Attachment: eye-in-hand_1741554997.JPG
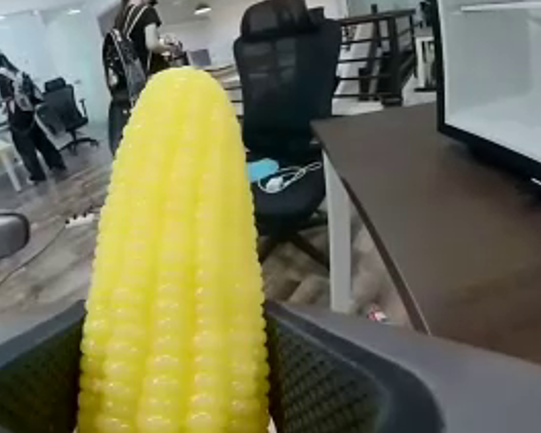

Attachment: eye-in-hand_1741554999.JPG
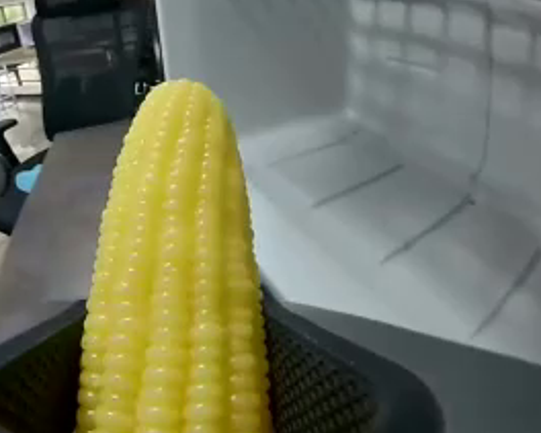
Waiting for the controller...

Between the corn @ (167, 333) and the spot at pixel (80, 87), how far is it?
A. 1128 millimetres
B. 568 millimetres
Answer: A
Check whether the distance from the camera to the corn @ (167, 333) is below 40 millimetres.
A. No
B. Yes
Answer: A
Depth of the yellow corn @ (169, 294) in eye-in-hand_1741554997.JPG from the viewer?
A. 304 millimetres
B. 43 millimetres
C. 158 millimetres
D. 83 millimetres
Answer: D
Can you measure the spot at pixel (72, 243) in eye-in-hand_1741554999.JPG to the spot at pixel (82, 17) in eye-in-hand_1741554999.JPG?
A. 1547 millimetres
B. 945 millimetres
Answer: B
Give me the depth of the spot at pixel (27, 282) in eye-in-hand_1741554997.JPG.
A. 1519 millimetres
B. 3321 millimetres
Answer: A
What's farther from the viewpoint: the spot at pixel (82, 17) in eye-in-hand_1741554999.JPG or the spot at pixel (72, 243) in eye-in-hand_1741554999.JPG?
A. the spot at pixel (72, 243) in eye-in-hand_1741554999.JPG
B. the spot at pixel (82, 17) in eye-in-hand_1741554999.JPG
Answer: B
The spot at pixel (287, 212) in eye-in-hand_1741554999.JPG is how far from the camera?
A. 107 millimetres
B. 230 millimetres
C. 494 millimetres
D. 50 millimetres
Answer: B
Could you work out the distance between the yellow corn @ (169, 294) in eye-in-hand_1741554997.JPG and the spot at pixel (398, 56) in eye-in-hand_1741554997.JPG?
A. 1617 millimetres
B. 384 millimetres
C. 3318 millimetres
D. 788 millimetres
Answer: C
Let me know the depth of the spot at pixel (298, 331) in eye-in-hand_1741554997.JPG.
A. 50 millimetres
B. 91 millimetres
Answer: B
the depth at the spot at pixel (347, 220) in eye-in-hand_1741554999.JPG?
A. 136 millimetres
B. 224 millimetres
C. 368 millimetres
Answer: B
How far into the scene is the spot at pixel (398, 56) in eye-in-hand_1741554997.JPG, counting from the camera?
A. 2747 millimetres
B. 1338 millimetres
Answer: A
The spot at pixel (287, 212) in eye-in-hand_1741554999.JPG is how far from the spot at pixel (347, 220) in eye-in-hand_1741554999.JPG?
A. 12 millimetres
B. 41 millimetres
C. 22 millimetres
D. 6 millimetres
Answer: B
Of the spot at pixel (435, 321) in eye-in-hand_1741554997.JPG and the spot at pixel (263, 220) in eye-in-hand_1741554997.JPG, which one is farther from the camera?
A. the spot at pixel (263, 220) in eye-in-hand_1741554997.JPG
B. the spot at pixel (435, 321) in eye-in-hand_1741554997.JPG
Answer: A
